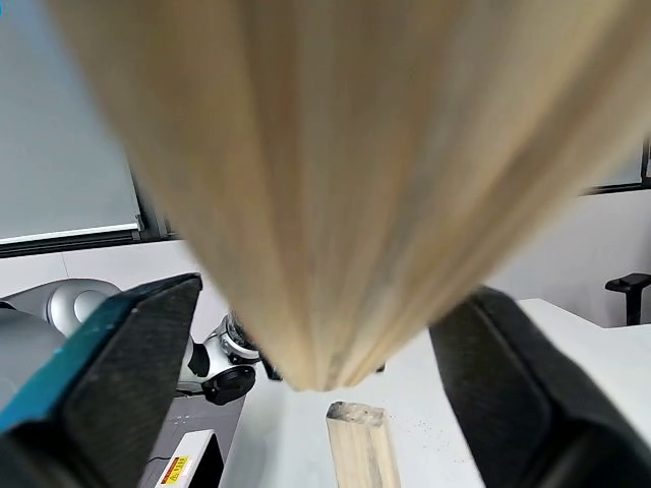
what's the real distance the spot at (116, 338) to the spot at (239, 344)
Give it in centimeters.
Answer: Roughly 32.4cm.
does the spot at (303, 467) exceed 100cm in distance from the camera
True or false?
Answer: false
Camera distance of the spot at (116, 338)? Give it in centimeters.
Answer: Its depth is about 6.1cm.
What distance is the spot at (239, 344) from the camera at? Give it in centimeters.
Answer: Approximately 36.9cm.
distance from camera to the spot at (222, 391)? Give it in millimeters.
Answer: Estimated at 356mm.
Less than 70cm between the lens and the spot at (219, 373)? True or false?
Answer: true
